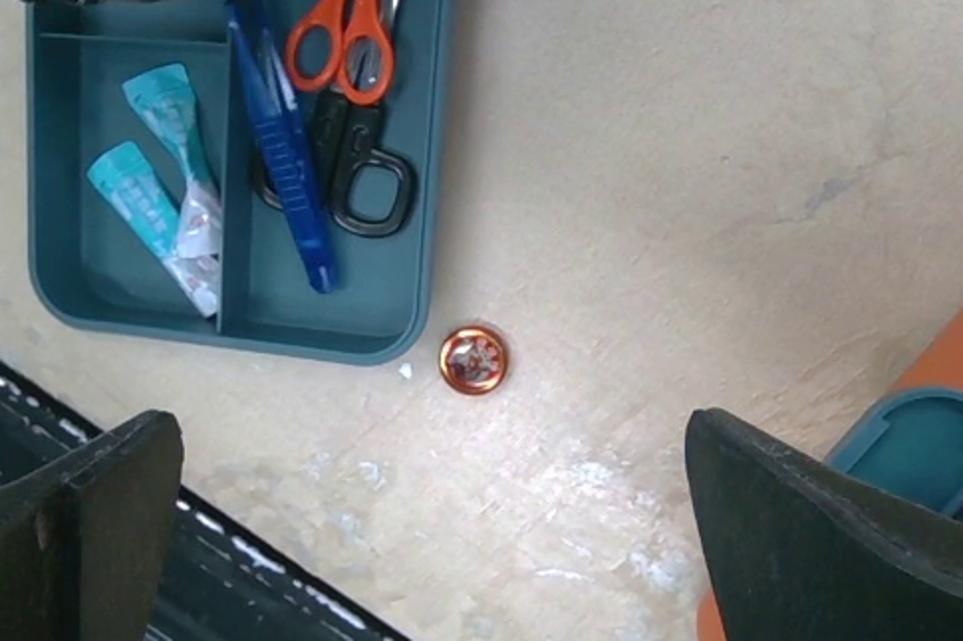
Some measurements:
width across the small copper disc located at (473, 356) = 2.6 cm.
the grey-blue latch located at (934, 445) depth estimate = 19.9 cm.
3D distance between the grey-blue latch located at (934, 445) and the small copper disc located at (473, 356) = 16.3 cm.
